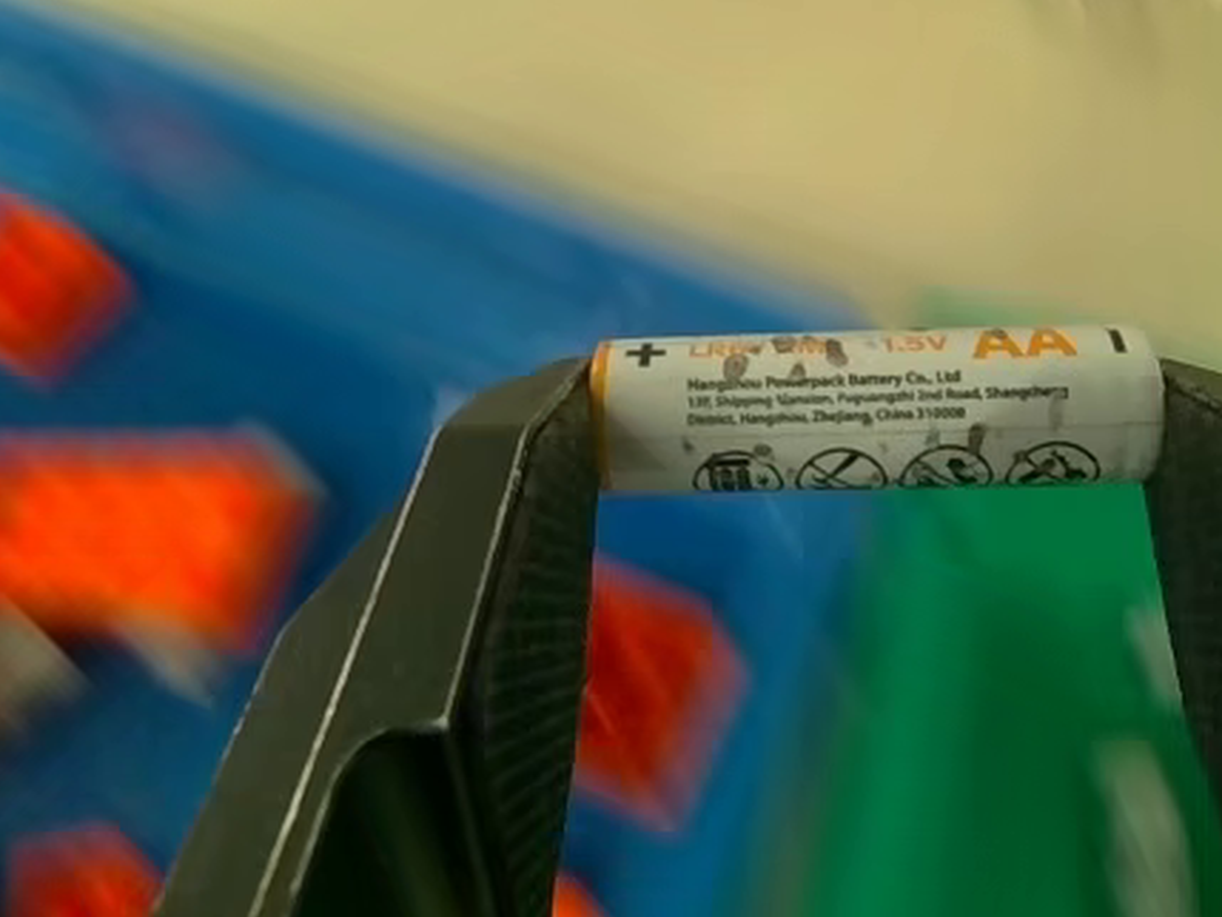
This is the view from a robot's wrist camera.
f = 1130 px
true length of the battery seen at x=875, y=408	4.6 cm.
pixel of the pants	Not visible.
